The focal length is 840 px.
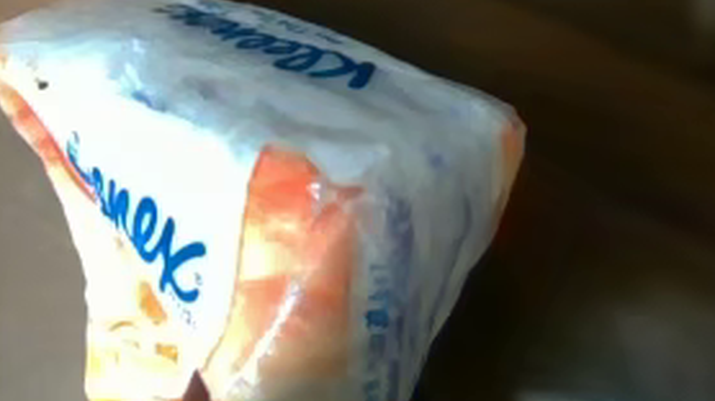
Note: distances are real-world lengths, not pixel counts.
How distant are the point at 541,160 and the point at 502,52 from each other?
1.2 centimetres

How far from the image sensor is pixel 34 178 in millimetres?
135

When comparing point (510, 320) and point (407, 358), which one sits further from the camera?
point (510, 320)

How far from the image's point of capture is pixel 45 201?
0.444ft

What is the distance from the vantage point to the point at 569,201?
8.6 cm

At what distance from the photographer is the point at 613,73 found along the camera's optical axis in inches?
3.07

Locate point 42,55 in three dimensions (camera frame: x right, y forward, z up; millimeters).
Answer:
(-31, 78, 14)

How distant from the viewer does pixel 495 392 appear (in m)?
0.10

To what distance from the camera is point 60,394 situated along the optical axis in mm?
157

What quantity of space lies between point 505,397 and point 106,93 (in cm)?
5.7

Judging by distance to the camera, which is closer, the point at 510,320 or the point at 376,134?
the point at 376,134

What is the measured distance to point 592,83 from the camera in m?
0.08

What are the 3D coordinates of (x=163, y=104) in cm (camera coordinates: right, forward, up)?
(-1.7, 7.0, 0.8)

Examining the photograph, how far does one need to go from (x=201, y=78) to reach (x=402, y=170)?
2.0cm

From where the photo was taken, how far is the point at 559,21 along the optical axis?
7.9cm

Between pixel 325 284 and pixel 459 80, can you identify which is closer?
pixel 325 284

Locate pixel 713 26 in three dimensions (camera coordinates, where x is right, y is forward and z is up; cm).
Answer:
(3.0, 7.2, 1.5)

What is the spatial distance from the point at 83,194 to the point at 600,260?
0.05m

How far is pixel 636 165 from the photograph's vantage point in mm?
81

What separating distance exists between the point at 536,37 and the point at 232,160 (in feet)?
0.11

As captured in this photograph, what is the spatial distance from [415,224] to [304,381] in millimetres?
15
